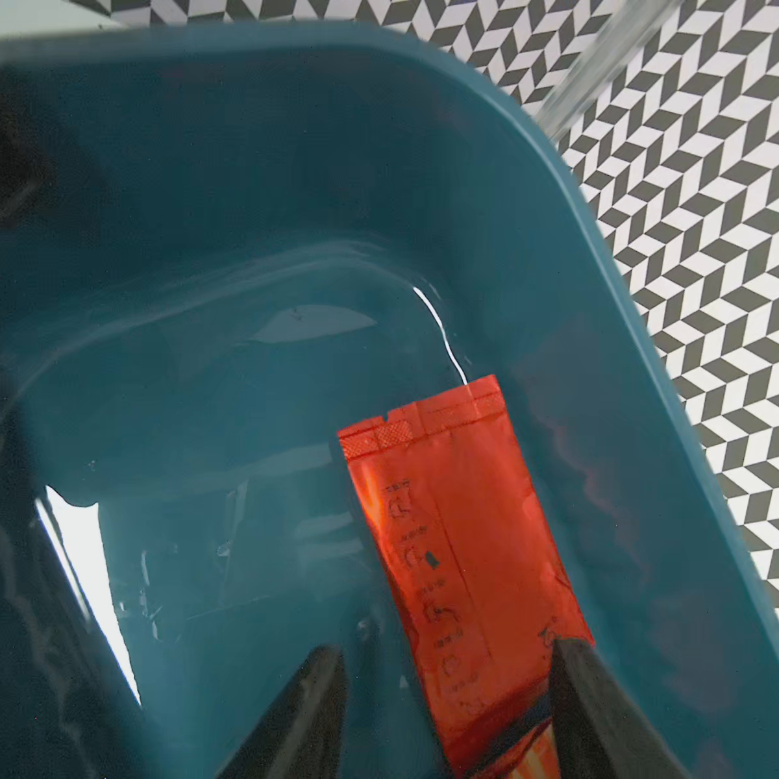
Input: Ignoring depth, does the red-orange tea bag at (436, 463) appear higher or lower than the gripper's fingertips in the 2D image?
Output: Higher.
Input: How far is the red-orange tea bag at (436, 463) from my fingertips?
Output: 0.052 meters.
